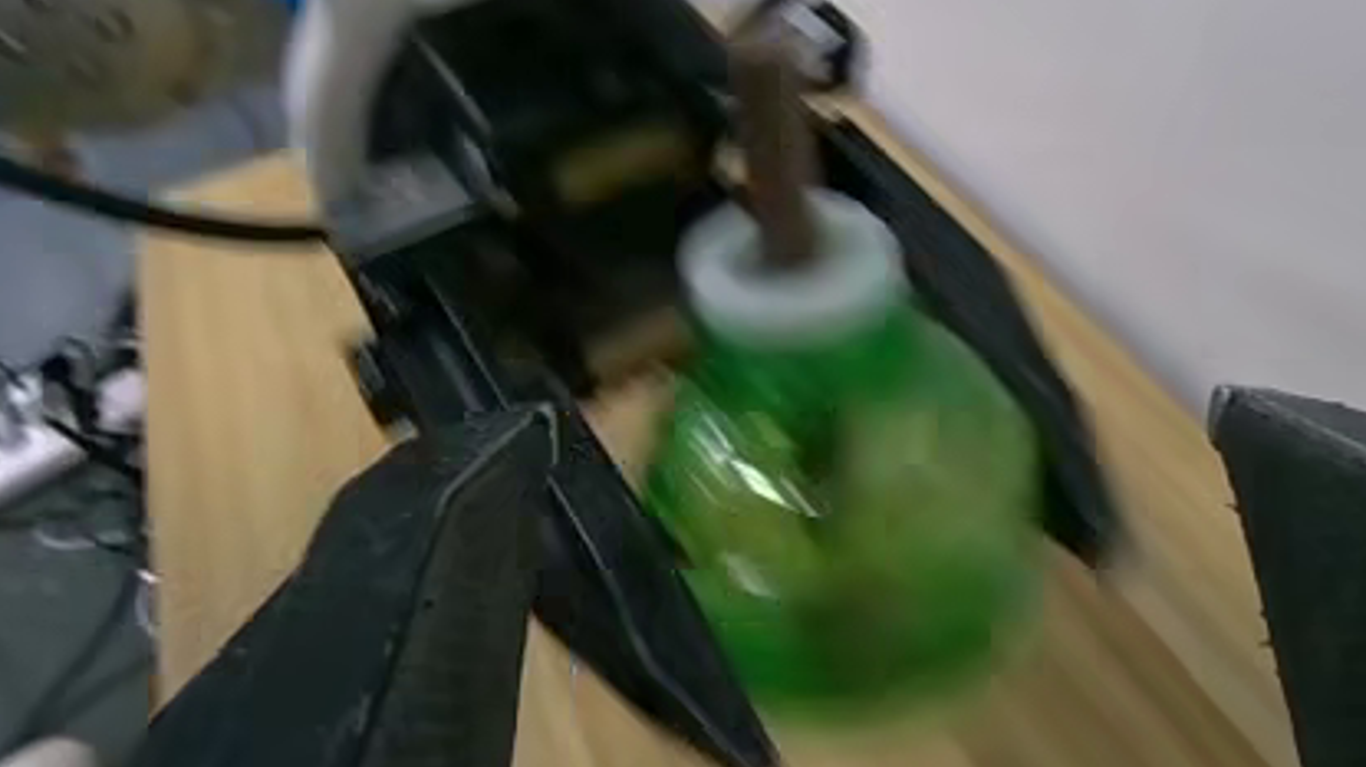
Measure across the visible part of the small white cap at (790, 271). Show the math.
Physical size: about 2.1 cm
Edges: (686, 287), (901, 255)
Size in the image = sqrt((901 - 686)^2 + (287 - 255)^2) = 217 px
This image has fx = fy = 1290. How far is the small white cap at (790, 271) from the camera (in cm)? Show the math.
Depth = focal length * physical size / size in the image = 1290 * 2.1 / 217 = 12.5 cm
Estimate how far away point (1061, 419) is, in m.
0.143
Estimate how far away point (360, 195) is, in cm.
16.9
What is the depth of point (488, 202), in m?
0.159
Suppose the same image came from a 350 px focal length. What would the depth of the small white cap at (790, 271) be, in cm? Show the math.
Depth = focal length * physical size / size in the image = 350 * 2.1 / 217 = 3.4 cm
